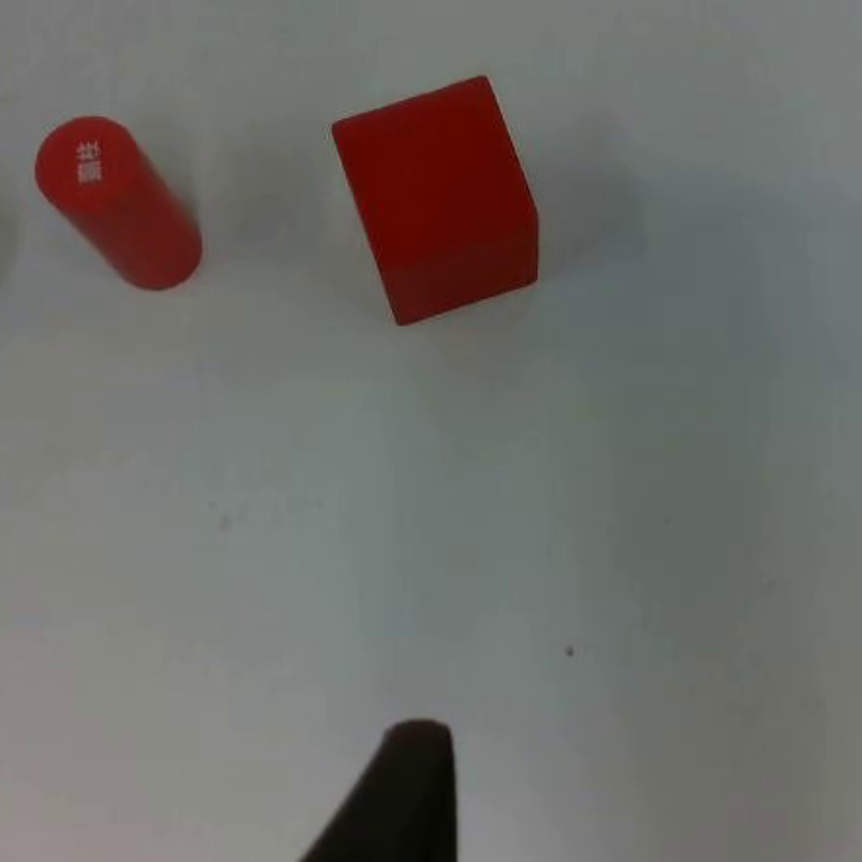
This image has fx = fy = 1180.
Determine whether the cylinder is narrower than 1 centimetre.
(1) No
(2) Yes
1
Is the breadth of the cube smaller than 9.4 centimetres?
(1) No
(2) Yes
2
What is the true 3D distance from the cube at (435, 200) to the cylinder at (117, 202)?
(1) 8.8 centimetres
(2) 5.4 centimetres
(3) 14.4 centimetres
1
